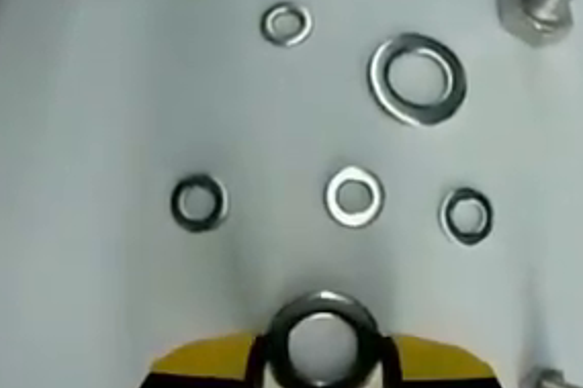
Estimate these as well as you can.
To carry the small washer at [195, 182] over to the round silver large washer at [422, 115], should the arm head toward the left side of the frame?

No.

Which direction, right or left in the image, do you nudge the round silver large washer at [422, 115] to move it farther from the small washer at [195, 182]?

Right.

